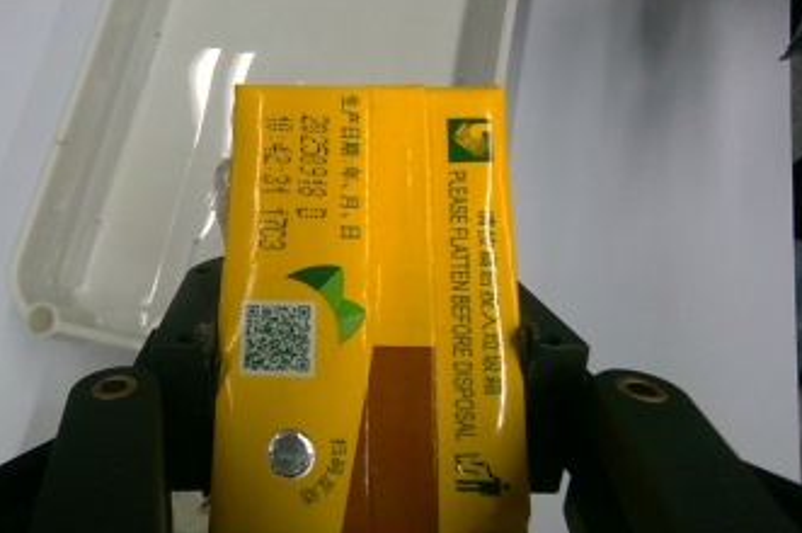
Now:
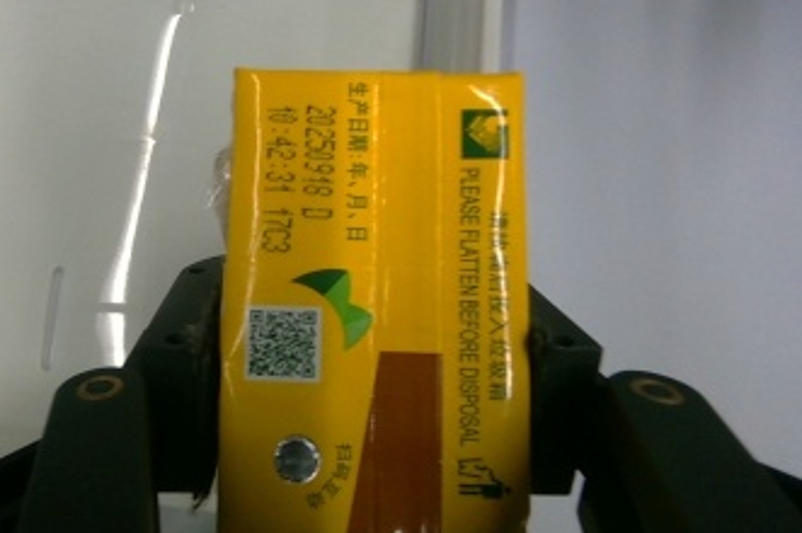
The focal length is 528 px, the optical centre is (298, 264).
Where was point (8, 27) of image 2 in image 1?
[178, 83]
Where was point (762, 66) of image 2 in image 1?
[672, 155]
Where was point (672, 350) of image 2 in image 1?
[599, 333]
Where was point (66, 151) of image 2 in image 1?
[208, 165]
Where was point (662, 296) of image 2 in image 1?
[595, 297]
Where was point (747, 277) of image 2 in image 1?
[653, 290]
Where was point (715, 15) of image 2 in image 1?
[644, 120]
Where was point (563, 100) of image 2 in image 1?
[538, 164]
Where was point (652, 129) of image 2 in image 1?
[597, 188]
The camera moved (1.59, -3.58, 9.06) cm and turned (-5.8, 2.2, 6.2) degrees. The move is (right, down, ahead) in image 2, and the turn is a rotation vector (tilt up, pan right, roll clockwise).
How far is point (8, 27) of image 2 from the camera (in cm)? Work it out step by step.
Same point in image 1: (178, 83)
Lens distortion: small
With the camera's turn undone = (178, 83) rotated by (5.8, -2.2, -6.2) degrees = (128, 35)
Parallax in x = 128 - 8 = 120 px
Pixels from centre = 128 - 298 = -170 px
Depth = (focal length * move right - pixels from centre * move ahead) / parallax = (528 * 1.59 - (-170) * 9.06) / 120 = (839.52 - (-1540.2)) / 120 = 2379.72 / 120 = 19.8 cm
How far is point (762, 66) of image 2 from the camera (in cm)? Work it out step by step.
Same point in image 1: (672, 155)
Lens distortion: small
With the camera's turn undone = (672, 155) rotated by (5.8, -2.2, -6.2) degrees = (636, 62)
Parallax in x = 636 - 762 = -126 px
Pixels from centre = 636 - 298 = 338 px
Depth = (focal length * move right - pixels from centre * move ahead) / parallax = (528 * 1.59 - 338 * 9.06) / (-126) = (839.52 - 3062.28) / (-126) = -2222.76 / (-126) = 17.6 cm
